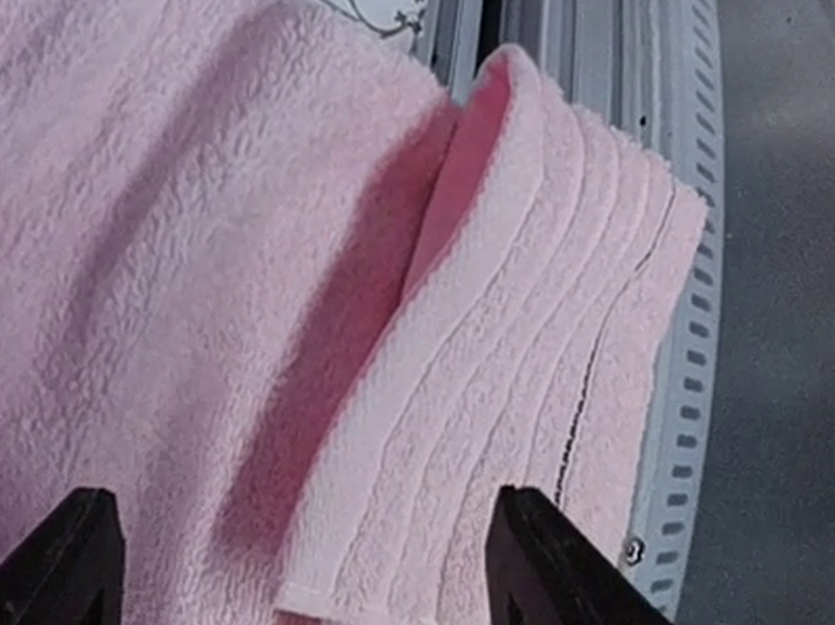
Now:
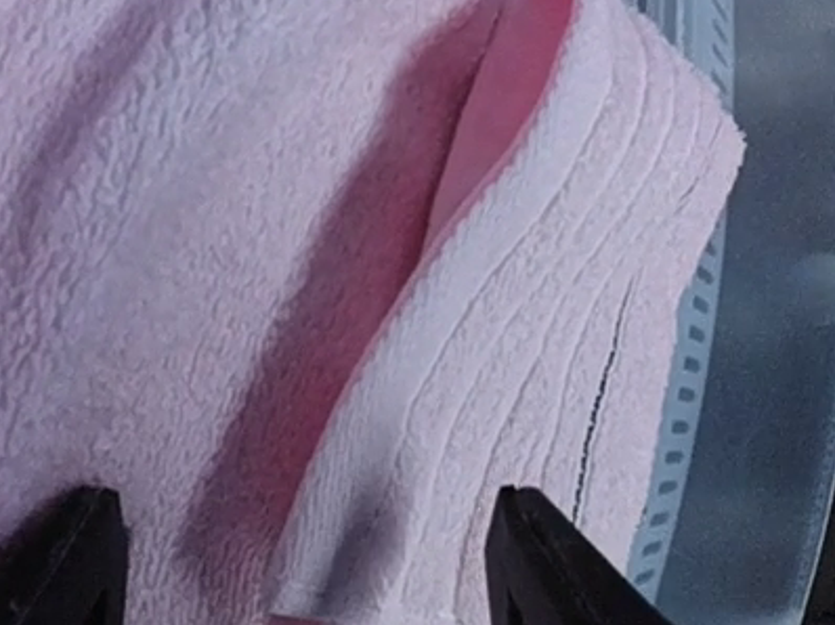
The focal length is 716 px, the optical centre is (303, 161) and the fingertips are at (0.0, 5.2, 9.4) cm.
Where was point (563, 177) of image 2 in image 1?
[500, 260]
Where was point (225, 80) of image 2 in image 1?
[217, 213]
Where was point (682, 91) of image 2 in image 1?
[627, 172]
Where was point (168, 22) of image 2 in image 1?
[174, 174]
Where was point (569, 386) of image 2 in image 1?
[538, 432]
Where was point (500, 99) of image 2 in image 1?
[452, 199]
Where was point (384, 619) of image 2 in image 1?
[373, 622]
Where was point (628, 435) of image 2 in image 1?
[602, 473]
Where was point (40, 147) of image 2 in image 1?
[92, 268]
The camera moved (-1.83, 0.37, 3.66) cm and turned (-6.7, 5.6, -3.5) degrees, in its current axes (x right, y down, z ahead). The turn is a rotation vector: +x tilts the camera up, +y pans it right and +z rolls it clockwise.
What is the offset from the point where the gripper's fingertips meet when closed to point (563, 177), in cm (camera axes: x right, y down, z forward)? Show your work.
Same point in image 1: (500, 260)
Lens distortion: small
With the camera's turn undone = (500, 260) rotated by (6.7, -5.6, 3.5) degrees = (421, 184)
Parallax in x = 421 - 563 = -142 px
Pixels from centre = 421 - 303 = 118 px
Depth = (focal length * move right - pixels from centre * move ahead) / parallax = (716 * (-1.83) - 118 * 3.66) / (-142) = (-1310.28 - 431.88) / (-142) = -1742.16 / (-142) = 12.3 cm
Right of the camera: about 4.7 cm
Down from the camera: about 0.3 cm
Offset = (right, down, depth) - fingertips = (4.7, 0.3, 12.3) - (0.0, 5.2, 9.4) = (4.7, -4.9, 2.9) cm
Would closing now pinch that exact spot? no
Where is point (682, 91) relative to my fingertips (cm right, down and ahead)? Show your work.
Same point in image 1: (627, 172)
Lens distortion: too large to triangulate
Depth: about 14.7 cm
Right of the camera: about 8.6 cm
Down from the camera: about -1.6 cm
Offset = (right, down, depth) - fingertips = (8.6, -1.6, 14.7) - (0.0, 5.2, 9.4) = (8.6, -6.8, 5.3) cm
Would closing now pinch that exact spot? no
